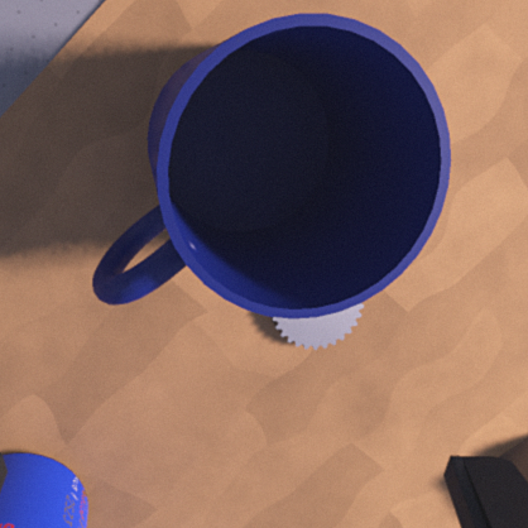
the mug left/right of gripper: Right.
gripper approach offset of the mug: 7.5 in.
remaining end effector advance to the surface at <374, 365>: 6.7 in.
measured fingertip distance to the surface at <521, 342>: 11.1 in.
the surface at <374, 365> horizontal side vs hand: Right.
